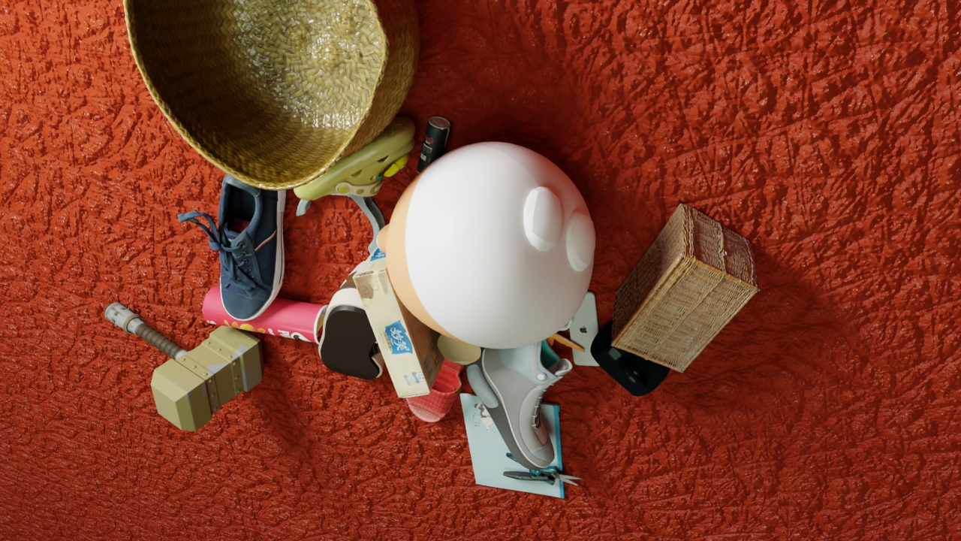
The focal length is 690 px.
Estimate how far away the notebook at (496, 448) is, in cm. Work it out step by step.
Edge pixels: (545, 404), (545, 496)
Physical size across the view: about 17.1 cm
Apparent size = 496 - 404 = 92 px
Depth = focal length * physical size / apparent size = 690 * 17.1 / 92 = 128.3 cm
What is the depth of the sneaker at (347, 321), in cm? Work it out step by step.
Edge pixels: (354, 269), (376, 378)
Physical size across the view: about 18.6 cm
Apparent size = sqrt((376 - 354)^2 + (378 - 269)^2) = 111 px
Depth = focal length * physical size / apparent size = 690 * 18.6 / 111 = 115.6 cm
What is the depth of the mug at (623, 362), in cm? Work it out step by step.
Edge pixels: (595, 336), (657, 386)
Physical size across the view: about 11.8 cm
Apparent size = sqrt((657 - 595)^2 + (386 - 336)^2) = 80 px
Depth = focal length * physical size / apparent size = 690 * 11.8 / 80 = 101.8 cm
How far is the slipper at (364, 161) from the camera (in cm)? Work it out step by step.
Edge pixels: (301, 199), (413, 122)
Physical size across the view: about 18.6 cm
Apparent size = sqrt((413 - 301)^2 + (199 - 122)^2) = 136 px
Depth = focal length * physical size / apparent size = 690 * 18.6 / 136 = 94.4 cm
